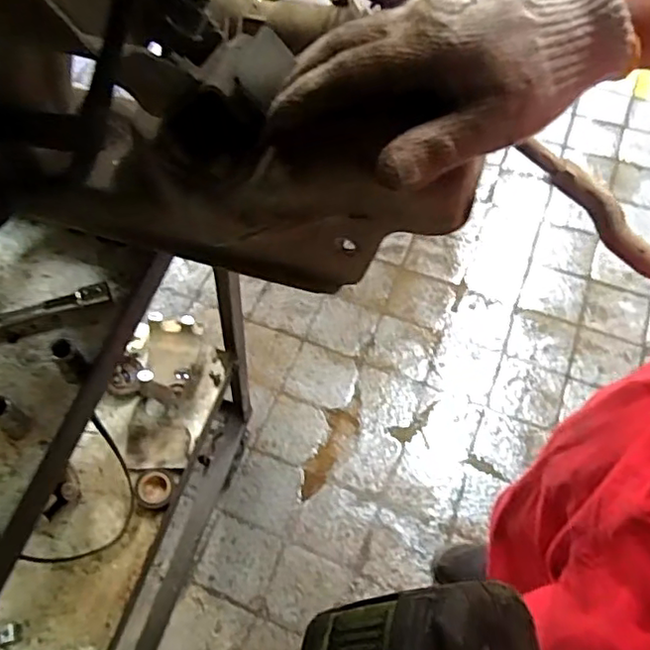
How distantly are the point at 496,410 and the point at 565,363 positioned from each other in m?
0.23

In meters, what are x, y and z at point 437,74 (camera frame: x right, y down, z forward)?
(0.057, -0.130, 0.325)

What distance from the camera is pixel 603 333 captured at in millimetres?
1586

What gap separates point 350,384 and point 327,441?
6.14 inches

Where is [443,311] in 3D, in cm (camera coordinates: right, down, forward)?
(30.2, -3.1, 158.8)

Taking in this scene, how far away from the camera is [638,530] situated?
440mm

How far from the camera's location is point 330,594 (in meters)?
1.22

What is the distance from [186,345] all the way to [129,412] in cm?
14.9

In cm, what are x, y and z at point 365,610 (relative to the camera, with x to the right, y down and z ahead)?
(1.6, 11.4, 23.5)

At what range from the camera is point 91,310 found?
51.3 cm

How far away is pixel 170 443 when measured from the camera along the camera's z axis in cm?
92.3

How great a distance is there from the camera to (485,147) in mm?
328

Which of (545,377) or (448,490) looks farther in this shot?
(545,377)

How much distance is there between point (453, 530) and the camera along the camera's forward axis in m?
1.30

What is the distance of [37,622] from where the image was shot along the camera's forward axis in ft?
2.54

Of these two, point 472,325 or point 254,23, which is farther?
point 472,325

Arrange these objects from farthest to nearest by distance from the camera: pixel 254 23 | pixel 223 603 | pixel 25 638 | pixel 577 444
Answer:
1. pixel 223 603
2. pixel 25 638
3. pixel 577 444
4. pixel 254 23

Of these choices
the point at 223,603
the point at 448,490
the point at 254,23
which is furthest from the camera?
the point at 448,490

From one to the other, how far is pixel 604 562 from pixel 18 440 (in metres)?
0.48

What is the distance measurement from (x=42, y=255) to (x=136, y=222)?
3.93 inches

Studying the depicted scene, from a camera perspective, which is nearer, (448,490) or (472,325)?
(448,490)

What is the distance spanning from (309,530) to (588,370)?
2.619 feet

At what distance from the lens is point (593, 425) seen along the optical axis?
606 mm
